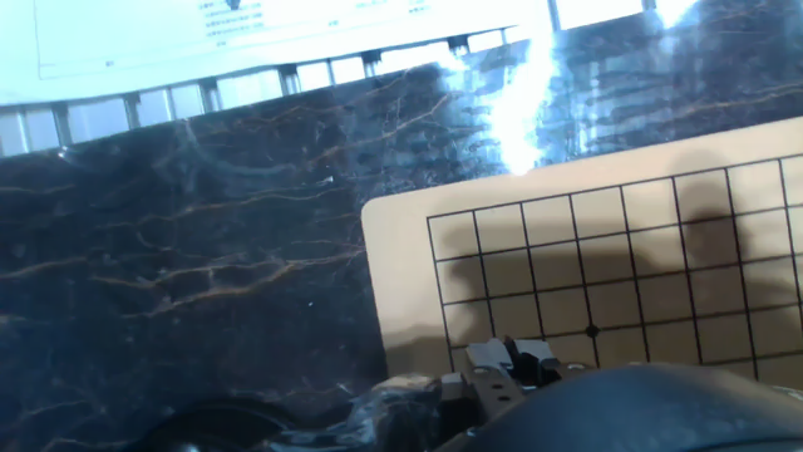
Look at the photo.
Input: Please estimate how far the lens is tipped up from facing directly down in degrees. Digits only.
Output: 9
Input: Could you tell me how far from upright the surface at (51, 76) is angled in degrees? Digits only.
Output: 88
